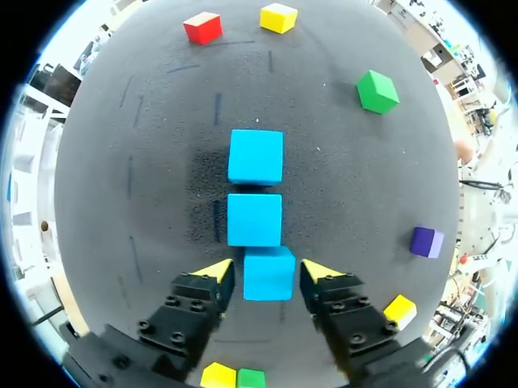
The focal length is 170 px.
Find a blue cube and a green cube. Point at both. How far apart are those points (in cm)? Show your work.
Blue cube: pixel (256, 149), depth ≈ 9.3 cm
Green cube: pixel (376, 89), depth ≈ 10.2 cm
Difference in the image plane ≈ 12.1 cm
Depth difference = 10.2 − 9.3 = 0.9 cm
Total distance = √(difference in the image plane² + depth difference²) = √(12.1² + 0.9²) = 12.1 cm
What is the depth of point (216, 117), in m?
0.121
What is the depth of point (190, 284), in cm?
6.9
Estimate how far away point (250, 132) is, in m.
0.093
